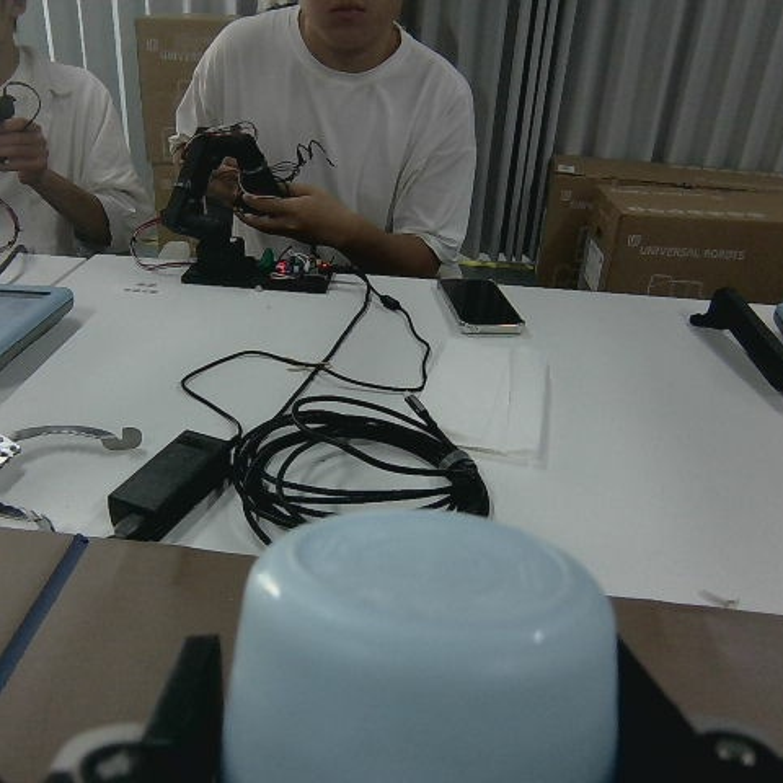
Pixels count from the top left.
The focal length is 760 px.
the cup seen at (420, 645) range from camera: 3.9 inches.
